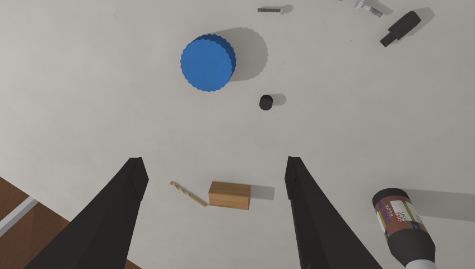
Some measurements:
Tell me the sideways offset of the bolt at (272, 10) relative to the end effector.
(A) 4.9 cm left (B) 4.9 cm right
B
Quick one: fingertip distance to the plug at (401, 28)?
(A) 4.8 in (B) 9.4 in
B
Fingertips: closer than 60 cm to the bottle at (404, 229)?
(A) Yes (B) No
A
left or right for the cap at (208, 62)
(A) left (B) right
A
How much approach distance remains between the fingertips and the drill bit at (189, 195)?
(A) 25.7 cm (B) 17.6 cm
B
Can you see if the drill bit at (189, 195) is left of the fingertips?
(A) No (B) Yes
B
